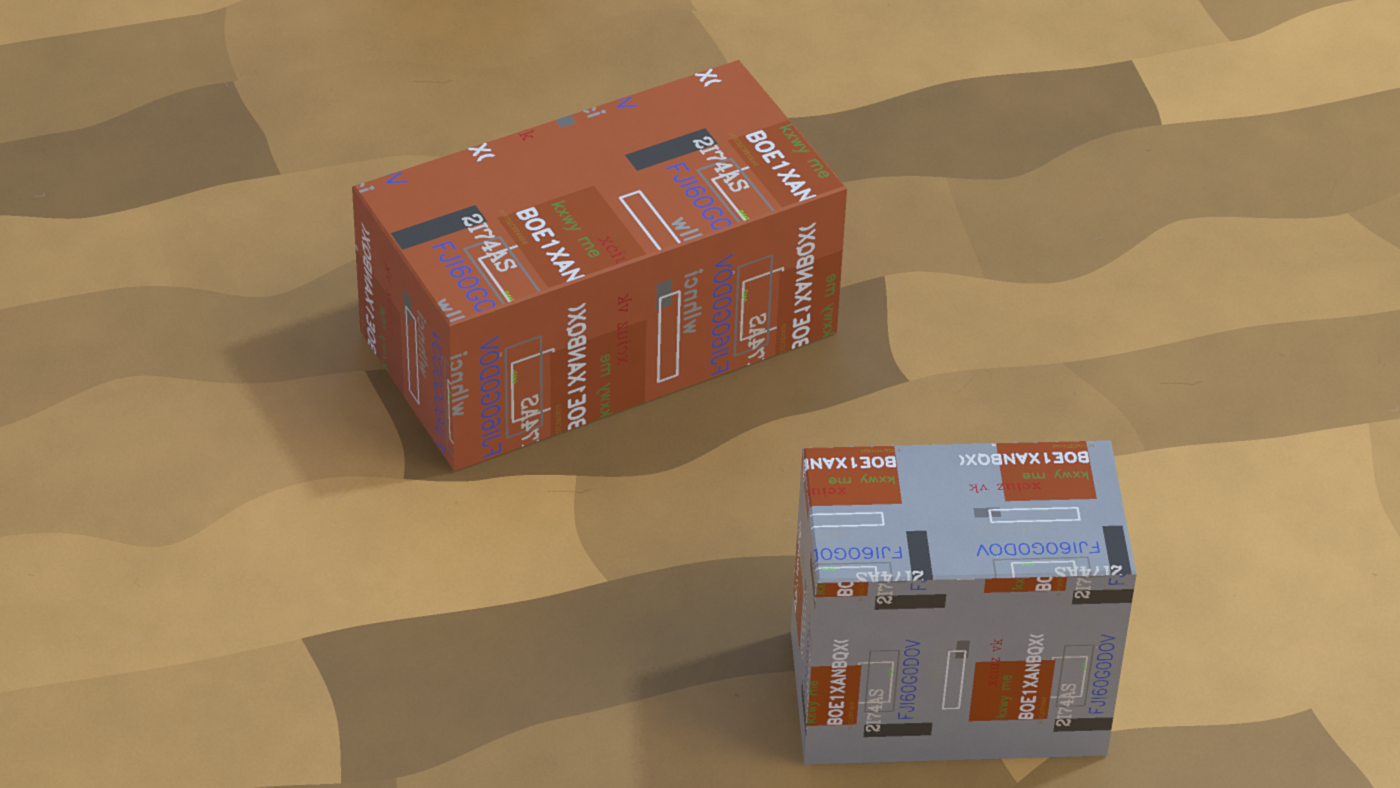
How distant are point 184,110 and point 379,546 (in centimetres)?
21.7

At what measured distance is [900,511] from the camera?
3.356 ft

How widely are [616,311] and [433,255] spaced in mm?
59

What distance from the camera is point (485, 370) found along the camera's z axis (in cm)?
111.6

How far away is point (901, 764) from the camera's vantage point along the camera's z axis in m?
1.061

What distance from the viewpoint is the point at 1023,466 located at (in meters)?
1.036

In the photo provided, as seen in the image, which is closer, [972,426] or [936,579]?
[936,579]

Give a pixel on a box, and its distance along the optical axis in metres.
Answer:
[959, 601], 1.013 metres

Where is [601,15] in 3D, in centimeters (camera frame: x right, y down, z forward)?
(-3.5, -13.5, 130.1)

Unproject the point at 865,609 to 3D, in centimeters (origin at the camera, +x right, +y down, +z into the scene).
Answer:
(4.6, 6.0, 101.3)

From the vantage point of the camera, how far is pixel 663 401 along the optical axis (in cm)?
116.4

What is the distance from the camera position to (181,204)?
1.225 meters

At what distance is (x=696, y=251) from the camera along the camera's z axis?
1.128 metres

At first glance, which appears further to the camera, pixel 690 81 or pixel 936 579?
pixel 690 81

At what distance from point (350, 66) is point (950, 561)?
0.366m

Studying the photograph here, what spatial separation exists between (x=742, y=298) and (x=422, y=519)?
124mm

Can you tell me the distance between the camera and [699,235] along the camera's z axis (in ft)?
3.692
